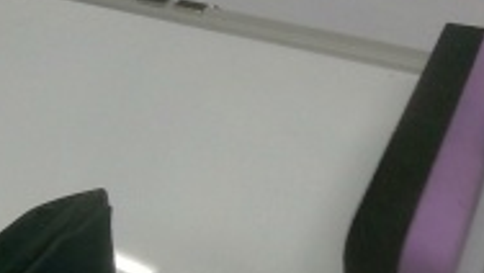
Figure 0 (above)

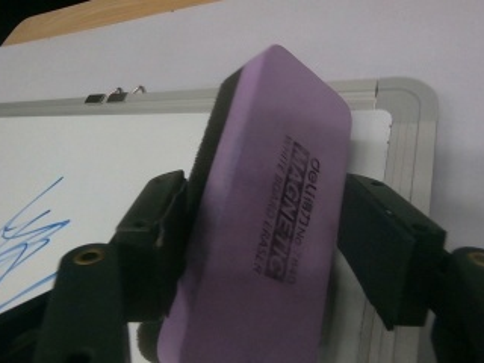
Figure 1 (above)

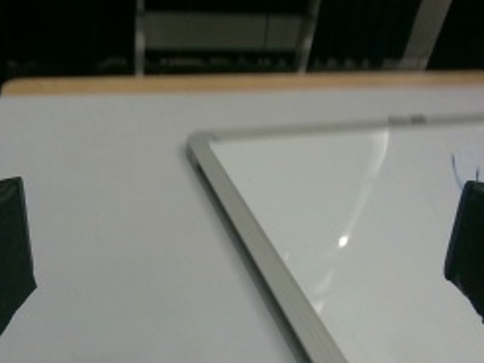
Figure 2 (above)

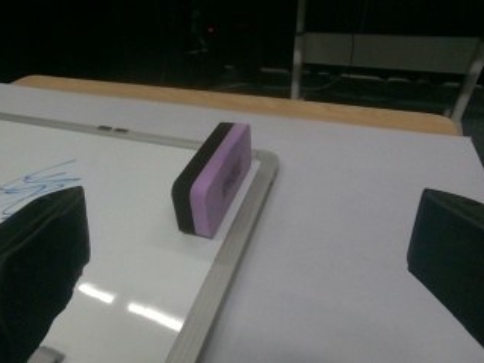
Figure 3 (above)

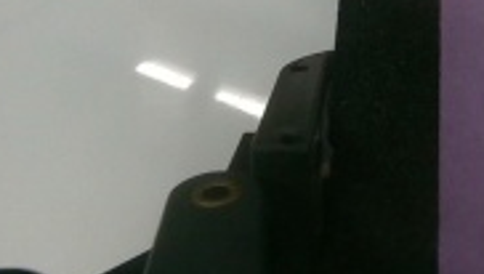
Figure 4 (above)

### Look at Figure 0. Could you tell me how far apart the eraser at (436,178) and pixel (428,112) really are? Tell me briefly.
Roughly 27 millimeters in a straight line.

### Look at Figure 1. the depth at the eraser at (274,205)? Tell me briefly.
Estimated at 90 millimeters.

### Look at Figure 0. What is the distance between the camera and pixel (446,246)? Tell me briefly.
Around 141 millimeters.

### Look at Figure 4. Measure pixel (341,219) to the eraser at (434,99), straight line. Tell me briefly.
23 millimeters or so.

